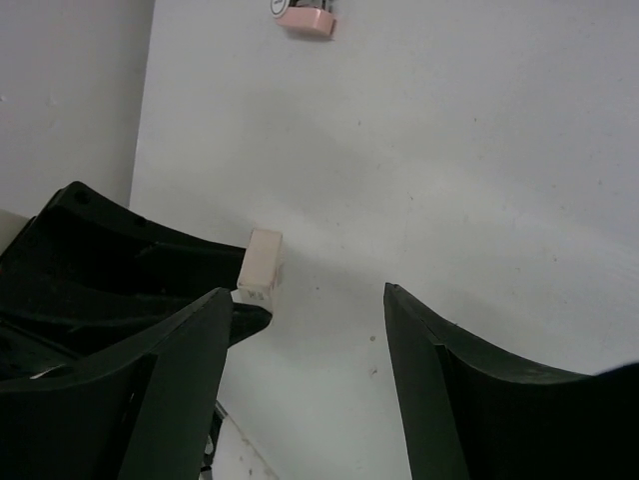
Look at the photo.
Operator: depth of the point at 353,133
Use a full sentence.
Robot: Measured from the camera, the point at 353,133 is 322 mm away.
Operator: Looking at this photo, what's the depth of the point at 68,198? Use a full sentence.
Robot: The depth of the point at 68,198 is 205 mm.
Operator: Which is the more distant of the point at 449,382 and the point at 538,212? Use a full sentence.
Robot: Of the point at 449,382 and the point at 538,212, the one sitting further away is the point at 538,212.
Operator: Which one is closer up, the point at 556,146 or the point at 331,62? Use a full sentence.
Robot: Looking at the point at 556,146 and the point at 331,62, what sits nearer the lens is the point at 556,146.
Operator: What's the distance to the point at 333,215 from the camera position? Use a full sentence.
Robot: By my estimate, the point at 333,215 is 342 mm from the camera.
